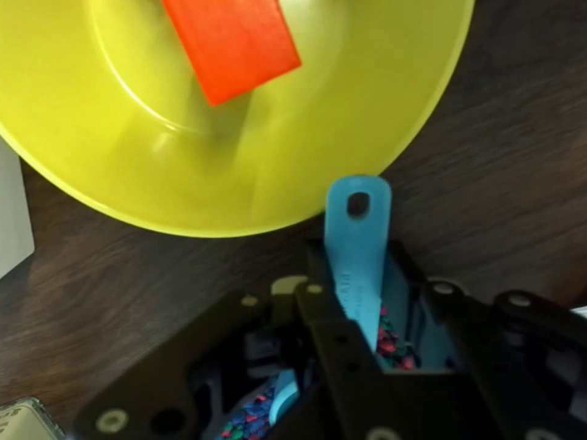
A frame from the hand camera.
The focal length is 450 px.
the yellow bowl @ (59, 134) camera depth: 16.9 cm
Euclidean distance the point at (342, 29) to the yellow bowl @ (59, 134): 13.1 cm
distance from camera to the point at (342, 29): 20.7 cm
